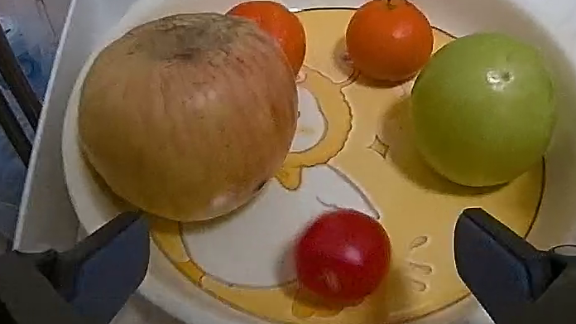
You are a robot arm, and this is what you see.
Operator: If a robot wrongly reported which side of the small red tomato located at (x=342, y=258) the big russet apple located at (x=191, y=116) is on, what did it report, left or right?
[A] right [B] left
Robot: [A] right
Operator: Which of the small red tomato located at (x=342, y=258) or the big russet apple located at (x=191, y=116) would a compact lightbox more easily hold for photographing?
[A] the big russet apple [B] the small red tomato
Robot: [B] the small red tomato
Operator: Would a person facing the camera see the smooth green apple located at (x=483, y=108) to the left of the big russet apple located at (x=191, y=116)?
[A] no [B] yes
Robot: [B] yes
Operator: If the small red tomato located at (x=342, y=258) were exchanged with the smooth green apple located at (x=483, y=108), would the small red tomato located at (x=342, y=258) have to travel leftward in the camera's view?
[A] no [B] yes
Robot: [A] no
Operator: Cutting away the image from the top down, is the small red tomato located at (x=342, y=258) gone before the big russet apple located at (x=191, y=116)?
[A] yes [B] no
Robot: [B] no
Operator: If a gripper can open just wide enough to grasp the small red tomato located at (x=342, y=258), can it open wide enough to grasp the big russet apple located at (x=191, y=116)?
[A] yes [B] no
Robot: [B] no
